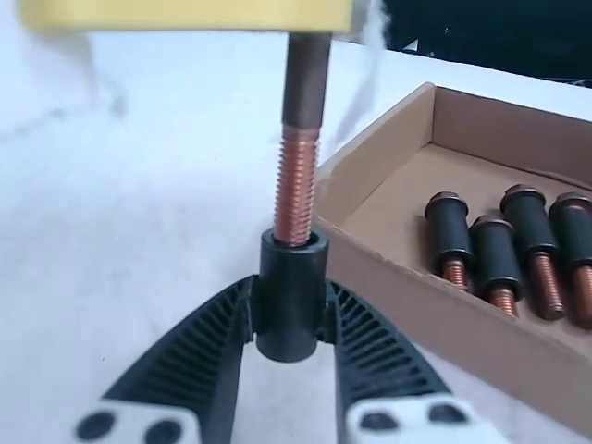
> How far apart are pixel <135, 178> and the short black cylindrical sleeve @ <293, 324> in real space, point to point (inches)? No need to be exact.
8
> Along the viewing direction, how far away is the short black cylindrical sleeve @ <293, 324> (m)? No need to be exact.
0.12
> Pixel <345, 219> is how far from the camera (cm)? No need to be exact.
24
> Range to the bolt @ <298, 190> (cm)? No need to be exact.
11
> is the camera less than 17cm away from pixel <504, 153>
no
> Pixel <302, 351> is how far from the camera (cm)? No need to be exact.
12
